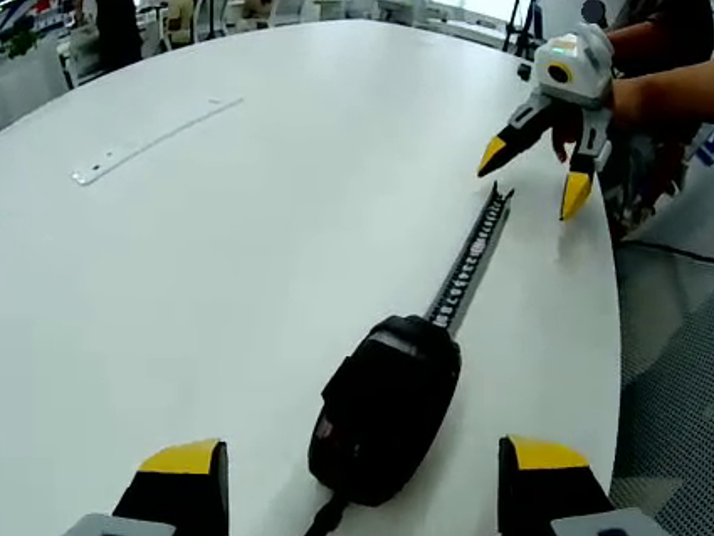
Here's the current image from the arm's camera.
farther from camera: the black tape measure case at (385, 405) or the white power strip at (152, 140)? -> the white power strip
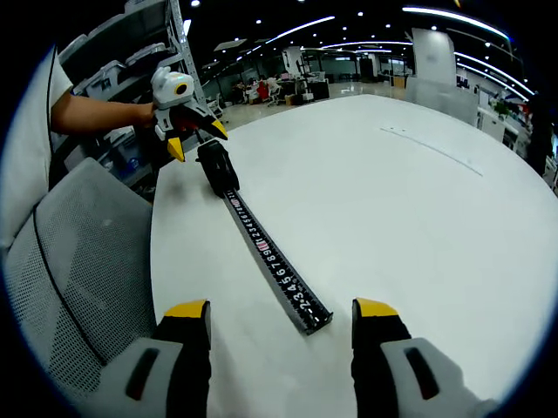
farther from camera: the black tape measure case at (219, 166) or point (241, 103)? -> point (241, 103)
